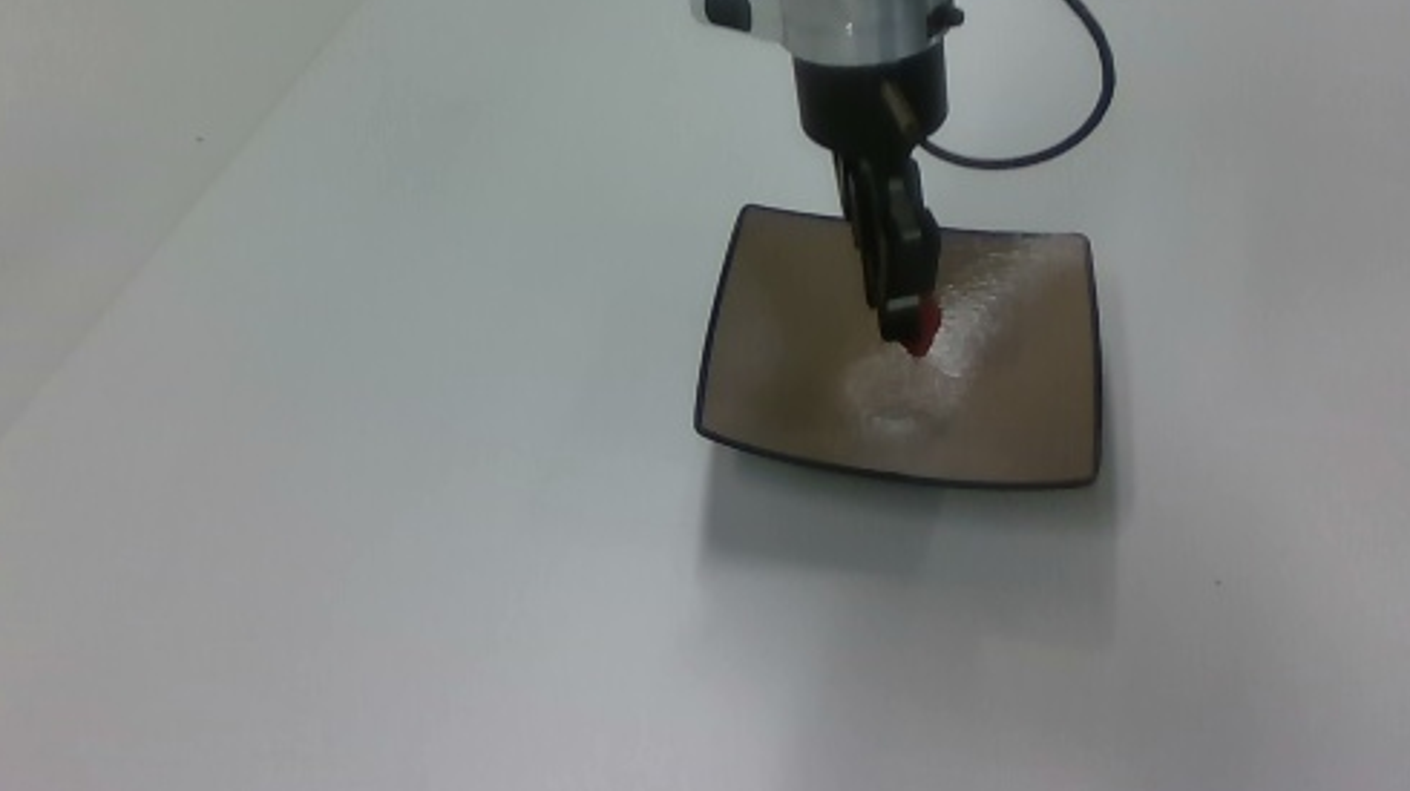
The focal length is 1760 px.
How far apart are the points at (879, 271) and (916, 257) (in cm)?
4.4
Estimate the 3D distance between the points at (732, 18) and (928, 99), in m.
0.105
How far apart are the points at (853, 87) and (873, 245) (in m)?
0.101
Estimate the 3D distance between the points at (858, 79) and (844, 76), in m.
0.008
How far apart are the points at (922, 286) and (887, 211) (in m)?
0.047
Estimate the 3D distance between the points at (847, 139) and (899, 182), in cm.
3.6
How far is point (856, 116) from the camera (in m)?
0.864
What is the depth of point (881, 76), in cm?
87.4
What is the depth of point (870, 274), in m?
0.971
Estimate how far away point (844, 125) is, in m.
0.869
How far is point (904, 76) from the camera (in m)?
0.852
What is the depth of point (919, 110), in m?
0.865
